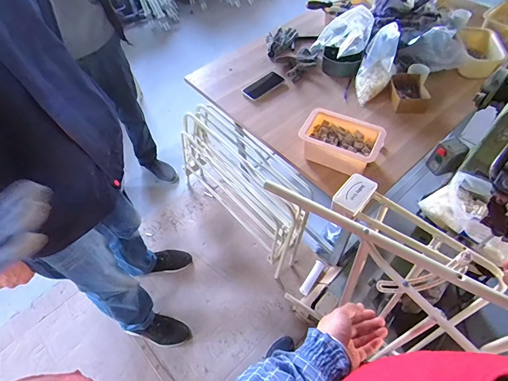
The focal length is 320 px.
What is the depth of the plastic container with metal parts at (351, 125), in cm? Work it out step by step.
Edge pixels: (299, 130), (378, 155)
Actual span ≈ 23.0 cm
Apparent span = √((378 - 299)² + (155 - 130)²) = 83 px
Depth = focal length × actual span / apparent span = 320 × 23.0 / 83 = 88.7 cm
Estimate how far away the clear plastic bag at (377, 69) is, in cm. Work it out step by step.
Edge pixels: (394, 22), (362, 106)
Actual span ≈ 29.2 cm
Apparent span = √((394 - 362)² + (106 - 22)²) = 90 px
Depth = focal length × actual span / apparent span = 320 × 29.2 / 90 = 103.8 cm
